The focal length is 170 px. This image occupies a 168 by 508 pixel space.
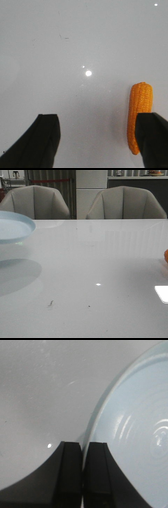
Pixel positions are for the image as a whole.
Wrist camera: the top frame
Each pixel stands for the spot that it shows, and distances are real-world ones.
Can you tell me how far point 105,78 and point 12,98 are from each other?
0.22m

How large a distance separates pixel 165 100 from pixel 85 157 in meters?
0.20

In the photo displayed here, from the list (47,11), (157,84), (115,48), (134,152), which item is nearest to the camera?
(134,152)

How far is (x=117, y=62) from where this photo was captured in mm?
420

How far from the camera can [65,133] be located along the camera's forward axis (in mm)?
357

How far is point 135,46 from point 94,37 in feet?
0.36

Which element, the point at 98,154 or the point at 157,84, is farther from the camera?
the point at 157,84

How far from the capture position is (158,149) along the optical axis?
82mm

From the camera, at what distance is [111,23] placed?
1.587ft

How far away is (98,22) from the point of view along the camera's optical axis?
0.49m

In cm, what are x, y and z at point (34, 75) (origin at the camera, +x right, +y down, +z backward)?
(-12.1, -2.2, -43.2)

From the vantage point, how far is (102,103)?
37.7 cm

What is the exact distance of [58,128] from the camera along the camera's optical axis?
11.2 centimetres

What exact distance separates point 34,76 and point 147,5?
382mm

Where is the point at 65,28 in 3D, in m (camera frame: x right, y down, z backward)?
(-0.055, -0.160, -0.496)

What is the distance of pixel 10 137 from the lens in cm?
36.8

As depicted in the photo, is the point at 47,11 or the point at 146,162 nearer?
the point at 146,162
